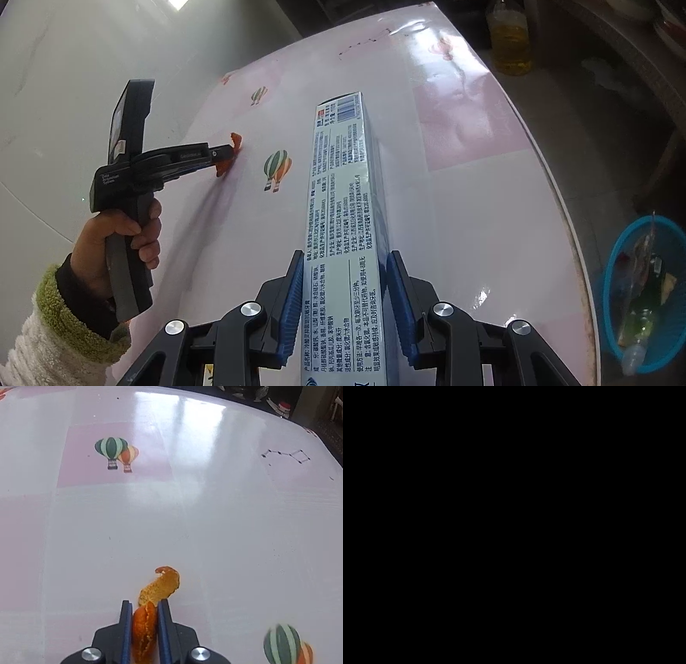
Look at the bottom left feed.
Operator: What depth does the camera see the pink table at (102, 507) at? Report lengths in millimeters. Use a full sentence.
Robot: The depth of the pink table at (102, 507) is 171 mm.
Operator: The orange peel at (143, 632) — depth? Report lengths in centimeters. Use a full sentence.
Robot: The z-distance from the camera to the orange peel at (143, 632) is 11 cm.
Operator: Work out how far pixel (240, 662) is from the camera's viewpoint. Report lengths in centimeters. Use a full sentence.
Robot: In this image, the depth of pixel (240, 662) is roughly 12 cm.
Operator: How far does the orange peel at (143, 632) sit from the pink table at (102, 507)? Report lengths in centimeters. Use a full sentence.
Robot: The estimated distance from the orange peel at (143, 632) to the pink table at (102, 507) is 10 cm.
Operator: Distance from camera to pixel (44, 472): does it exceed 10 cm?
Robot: yep
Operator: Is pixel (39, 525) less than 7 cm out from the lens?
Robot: nope
